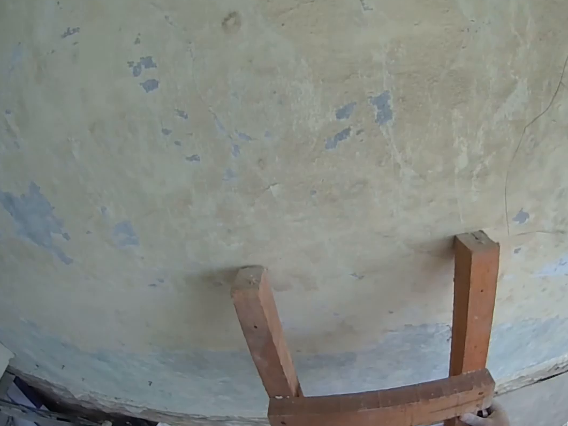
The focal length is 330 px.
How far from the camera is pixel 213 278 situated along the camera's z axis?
470 mm

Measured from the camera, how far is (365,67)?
0.257 metres

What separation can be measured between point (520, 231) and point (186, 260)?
1.540 ft

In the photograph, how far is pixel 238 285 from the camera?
0.396m

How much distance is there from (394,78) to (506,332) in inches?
28.30

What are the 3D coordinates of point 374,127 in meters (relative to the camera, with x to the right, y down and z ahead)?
(0.084, -0.081, 0.295)

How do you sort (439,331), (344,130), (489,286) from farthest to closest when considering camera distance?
(439,331) → (489,286) → (344,130)

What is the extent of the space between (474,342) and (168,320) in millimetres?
528

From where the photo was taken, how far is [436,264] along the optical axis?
0.429 meters

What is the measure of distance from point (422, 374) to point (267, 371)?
61.4 cm

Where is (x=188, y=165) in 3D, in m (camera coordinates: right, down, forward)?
(-0.103, -0.049, 0.338)

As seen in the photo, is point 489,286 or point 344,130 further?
point 489,286

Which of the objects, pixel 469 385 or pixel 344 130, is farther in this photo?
pixel 469 385

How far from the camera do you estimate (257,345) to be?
40.2 cm

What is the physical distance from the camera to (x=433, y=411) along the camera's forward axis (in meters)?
0.370

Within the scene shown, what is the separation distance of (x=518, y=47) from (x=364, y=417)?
0.482m

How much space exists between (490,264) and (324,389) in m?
0.751

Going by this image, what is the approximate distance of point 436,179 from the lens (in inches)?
12.92

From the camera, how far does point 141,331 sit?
0.640 m

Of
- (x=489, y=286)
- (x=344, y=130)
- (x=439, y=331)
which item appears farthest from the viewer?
(x=439, y=331)

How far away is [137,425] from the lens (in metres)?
1.505

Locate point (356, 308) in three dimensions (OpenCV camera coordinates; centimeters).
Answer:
(11.3, 15.7, 51.4)
